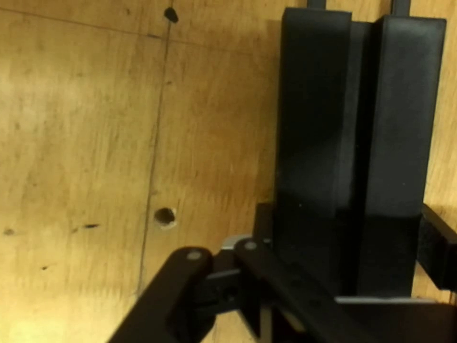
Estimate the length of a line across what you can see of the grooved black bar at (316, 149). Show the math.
Physical size ≈ 2.5 cm
Edge pixels: (277, 148), (339, 151)
Apparent size = √((339 − 277)² + (151 − 148)²) = 62 px
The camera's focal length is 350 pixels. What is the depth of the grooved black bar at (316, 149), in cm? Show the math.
Distance = focal length × physical size / apparent size = 350 × 2.5 / 62 = 14.1 cm
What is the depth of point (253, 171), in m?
0.164
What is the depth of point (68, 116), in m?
0.155
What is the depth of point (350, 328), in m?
0.075
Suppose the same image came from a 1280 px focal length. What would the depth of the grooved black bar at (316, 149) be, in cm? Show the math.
Distance = focal length × physical size / apparent size = 1280 × 2.5 / 62 = 51.6 cm
